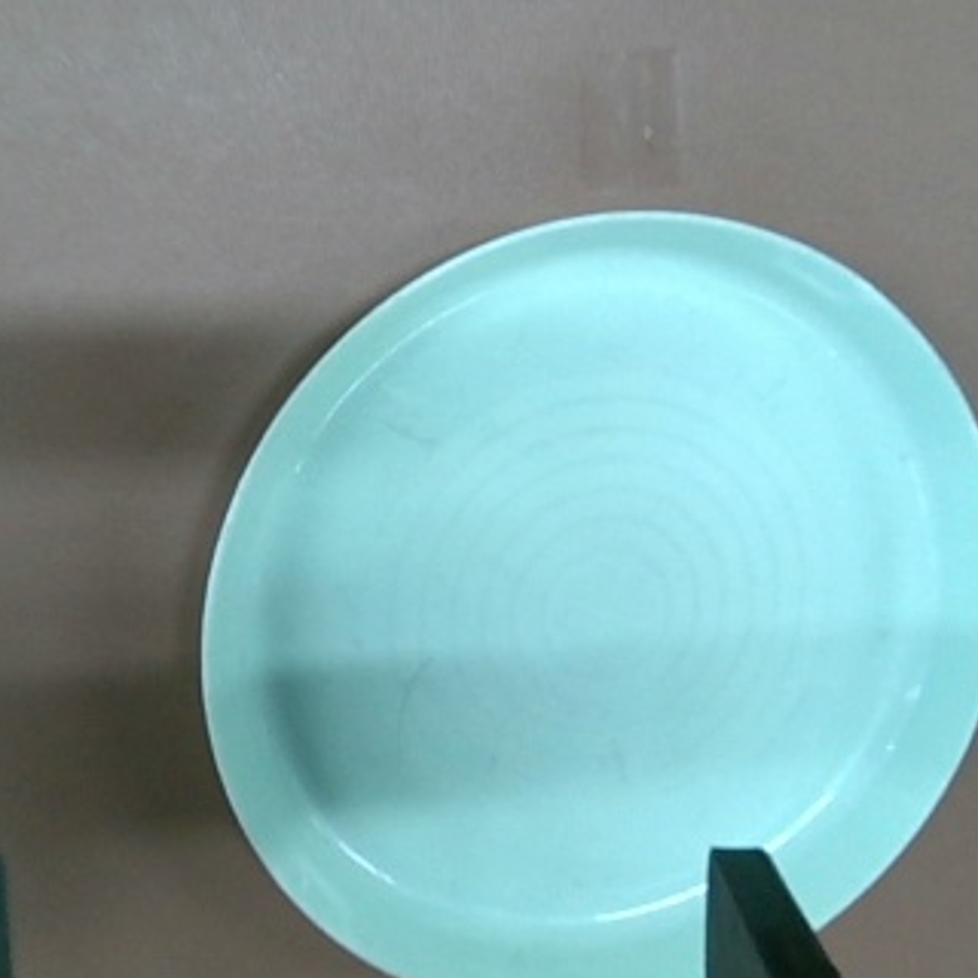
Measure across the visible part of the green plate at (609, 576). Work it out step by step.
Actual size ≈ 18.4 cm
Edges: (232, 804), (971, 416)
Size in the image = sqrt((971 - 232)^2 + (804 - 416)^2) = 835 px
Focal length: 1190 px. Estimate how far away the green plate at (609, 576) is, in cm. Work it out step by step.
Depth = focal length * actual size / size in the image = 1190 * 18.4 / 835 = 26.2 cm
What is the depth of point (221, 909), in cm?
26.9
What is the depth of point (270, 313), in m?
0.249
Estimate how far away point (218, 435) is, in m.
0.251
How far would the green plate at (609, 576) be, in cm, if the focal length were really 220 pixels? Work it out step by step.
Depth = focal length * actual size / size in the image = 220 * 18.4 / 835 = 4.8 cm
